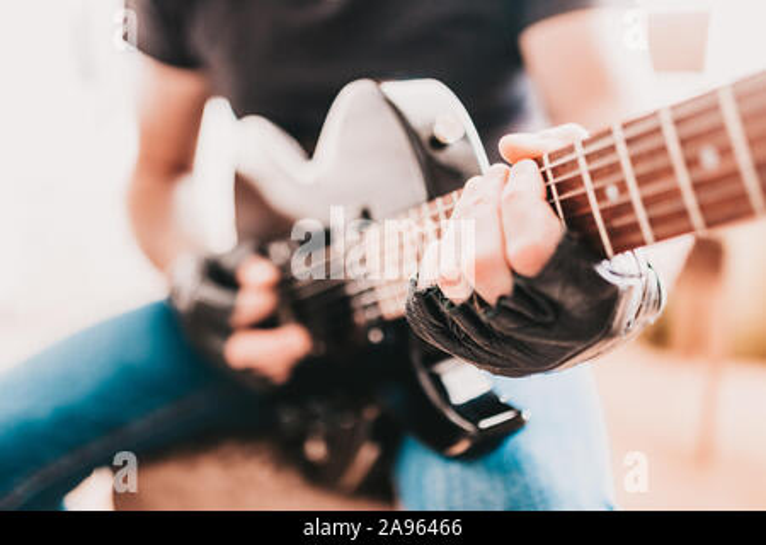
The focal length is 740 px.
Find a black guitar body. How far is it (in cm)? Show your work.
Position in the image: (371, 186)
Endpoints: (337, 97), (423, 441)
Size in the image = sqrt((423 - 337)**2 + (441 - 97)**2) = 355 px
Real size ~ 30.0 cm
Depth = focal length * real size / size in the image = 740 * 30.0 / 355 = 62.5 cm
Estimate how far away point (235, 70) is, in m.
0.760
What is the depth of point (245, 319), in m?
0.703
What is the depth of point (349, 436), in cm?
70.5
